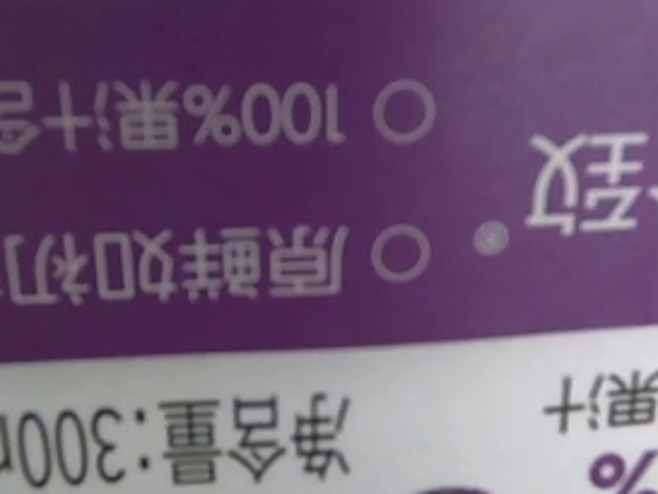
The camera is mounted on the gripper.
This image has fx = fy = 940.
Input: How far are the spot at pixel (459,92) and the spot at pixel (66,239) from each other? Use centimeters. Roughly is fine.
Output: 2cm
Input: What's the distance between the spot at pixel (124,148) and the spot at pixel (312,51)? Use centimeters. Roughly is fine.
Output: 1cm
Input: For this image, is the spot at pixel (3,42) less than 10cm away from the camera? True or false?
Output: True
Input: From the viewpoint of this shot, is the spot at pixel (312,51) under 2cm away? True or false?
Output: False
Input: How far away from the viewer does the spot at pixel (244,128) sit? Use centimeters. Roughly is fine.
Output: 5cm
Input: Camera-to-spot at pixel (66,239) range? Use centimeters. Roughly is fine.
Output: 5cm
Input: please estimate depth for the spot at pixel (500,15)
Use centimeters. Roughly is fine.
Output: 5cm
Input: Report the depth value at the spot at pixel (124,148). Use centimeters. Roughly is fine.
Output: 5cm
